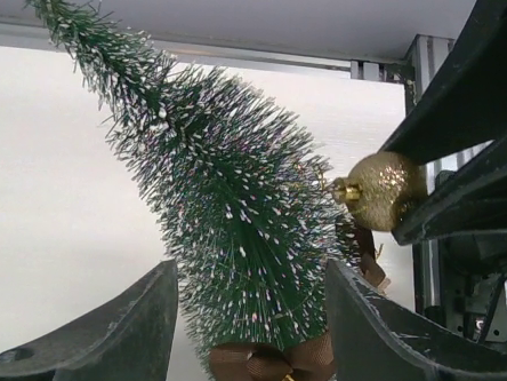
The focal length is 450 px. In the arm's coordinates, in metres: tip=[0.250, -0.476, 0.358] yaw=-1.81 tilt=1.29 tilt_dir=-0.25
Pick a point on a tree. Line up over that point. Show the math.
Tree: at (223, 164)
Where the gripper would land: (248, 302)
Gap right in the image ≈ -0.010 m
Gap up in the image ≈ 0.041 m
Image right, in the arm's axes = (cos(yaw), sin(yaw)) = (cos(-1.81), sin(-1.81)) = (-0.237, -0.972)
Image up, in the arm's axes = (-sin(yaw), cos(yaw)) = (0.972, -0.237)
Move = gap right * image right + gap up * image up = -0.010 * (-0.237, -0.972) + 0.041 * (0.972, -0.237) = (0.042, 0.000) m
Goal = tip + move = (0.250, -0.476) + (0.042, 0.000) = (0.292, -0.476) m
Length of the move = sqrt(0.042^2 + 0.000^2) = 0.042 m
Lined up to begin with (within 0.02 m)? 0.042 >= 0.02, so no
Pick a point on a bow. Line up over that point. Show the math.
Bow: at (254, 372)
Where the gripper would land: (248, 302)
Gap right in the image ≈ 0.003 m
Gap up in the image ≈ -0.028 m
Image right, in the arm's axes = (cos(yaw), sin(yaw)) = (cos(-1.81), sin(-1.81)) = (-0.237, -0.972)
Image up, in the arm's axes = (-sin(yaw), cos(yaw)) = (0.972, -0.237)
Move = gap right * image right + gap up * image up = 0.003 * (-0.237, -0.972) + (-0.028) * (0.972, -0.237) = (-0.028, 0.004) m
Goal = tip + move = (0.250, -0.476) + (-0.028, 0.004) = (0.222, -0.472) m
Length of the move = sqrt((-0.028)^2 + 0.004^2) = 0.028 m
Lined up to begin with (within 0.02 m)? 0.028 >= 0.02, so no
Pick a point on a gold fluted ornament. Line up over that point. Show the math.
Gold fluted ornament: at (385, 184)
Where the gripper would land: (248, 302)
Gap right in the image ≈ 0.060 m
Gap up in the image ≈ 0.046 m
Image right, in the arm's axes = (cos(yaw), sin(yaw)) = (cos(-1.81), sin(-1.81)) = (-0.237, -0.972)
Image up, in the arm's axes = (-sin(yaw), cos(yaw)) = (0.972, -0.237)
Move = gap right * image right + gap up * image up = 0.060 * (-0.237, -0.972) + 0.046 * (0.972, -0.237) = (0.030, -0.069) m
Goal = tip + move = (0.250, -0.476) + (0.030, -0.069) = (0.280, -0.545) m
Length of the move = sqrt(0.030^2 + (-0.069)^2) = 0.075 m
Lined up to begin with (within 0.02 m)? 0.075 >= 0.02, so no
